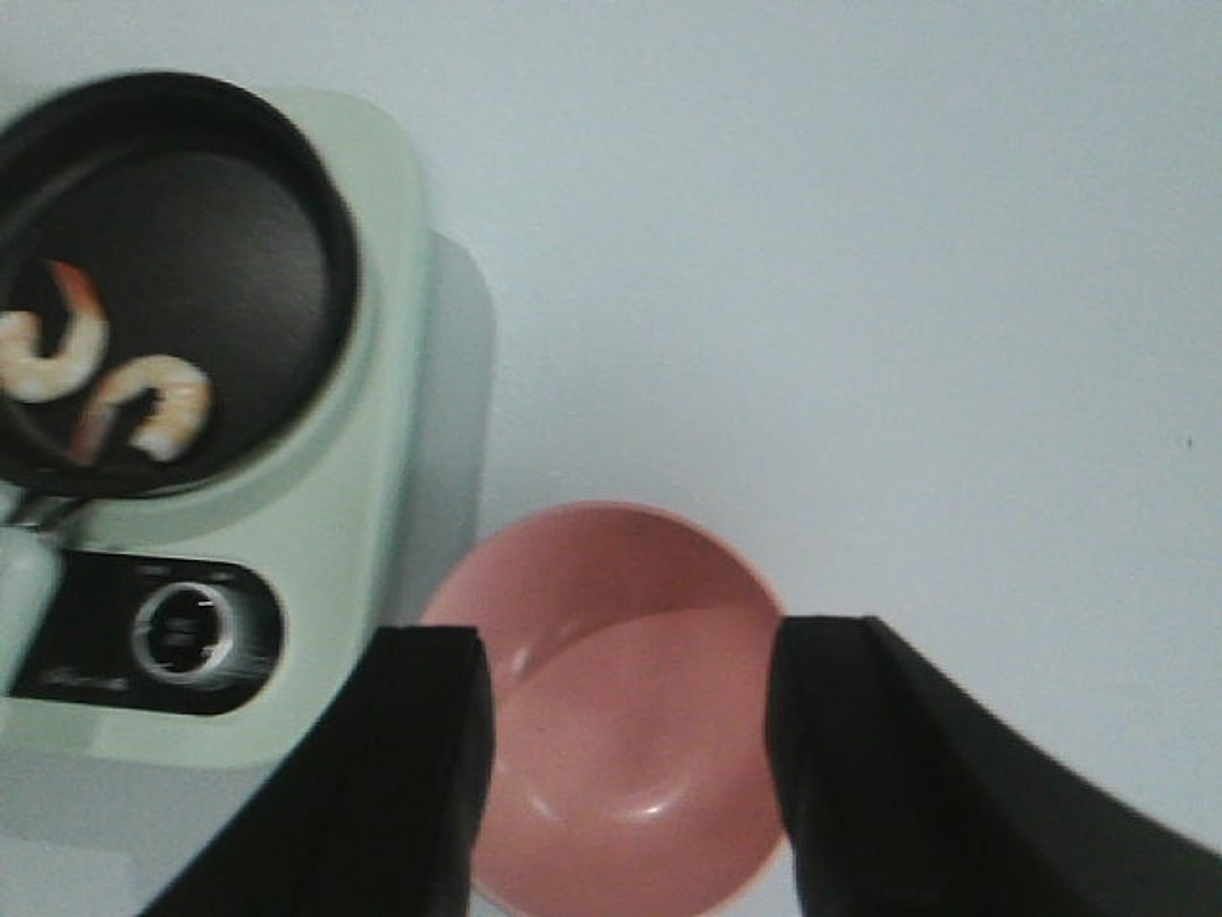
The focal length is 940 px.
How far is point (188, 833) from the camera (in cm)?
34.3
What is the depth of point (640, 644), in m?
0.320
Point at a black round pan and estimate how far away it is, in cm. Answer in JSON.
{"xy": [193, 249], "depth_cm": 34.5}
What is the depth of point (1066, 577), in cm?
34.1
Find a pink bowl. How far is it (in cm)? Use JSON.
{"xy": [621, 707], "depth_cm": 31.9}
